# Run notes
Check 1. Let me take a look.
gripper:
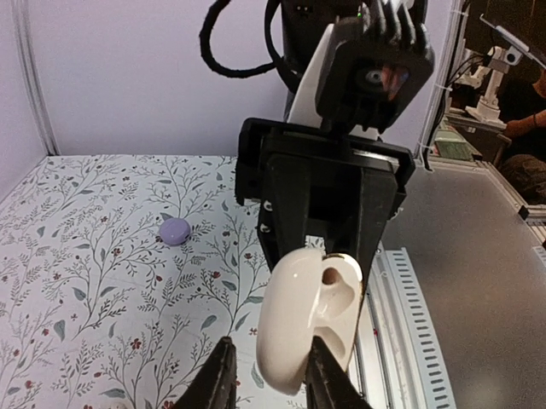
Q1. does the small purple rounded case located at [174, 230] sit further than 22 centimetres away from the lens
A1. Yep.

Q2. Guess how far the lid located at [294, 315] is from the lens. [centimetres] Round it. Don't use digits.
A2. Nine centimetres.

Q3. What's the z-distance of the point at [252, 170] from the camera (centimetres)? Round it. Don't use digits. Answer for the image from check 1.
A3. Sixteen centimetres.

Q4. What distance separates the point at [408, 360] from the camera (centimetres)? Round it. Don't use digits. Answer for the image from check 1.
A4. Twenty-nine centimetres.

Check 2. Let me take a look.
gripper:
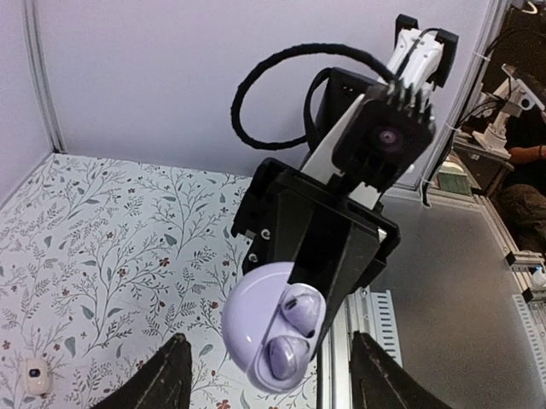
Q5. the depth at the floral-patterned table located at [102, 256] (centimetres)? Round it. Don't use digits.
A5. Forty-four centimetres.

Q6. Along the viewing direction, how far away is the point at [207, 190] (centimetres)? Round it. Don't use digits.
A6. Sixty centimetres.

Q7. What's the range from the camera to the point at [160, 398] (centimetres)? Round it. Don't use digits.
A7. Six centimetres.

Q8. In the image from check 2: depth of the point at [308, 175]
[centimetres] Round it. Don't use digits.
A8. Eighteen centimetres.

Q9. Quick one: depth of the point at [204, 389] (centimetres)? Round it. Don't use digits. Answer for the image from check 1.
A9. Six centimetres.

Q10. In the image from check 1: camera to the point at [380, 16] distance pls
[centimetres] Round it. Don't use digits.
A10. Seven centimetres.

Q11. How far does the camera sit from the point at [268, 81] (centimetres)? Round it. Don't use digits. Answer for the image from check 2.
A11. Fifty-six centimetres.

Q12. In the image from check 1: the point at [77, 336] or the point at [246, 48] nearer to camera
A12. The point at [77, 336].

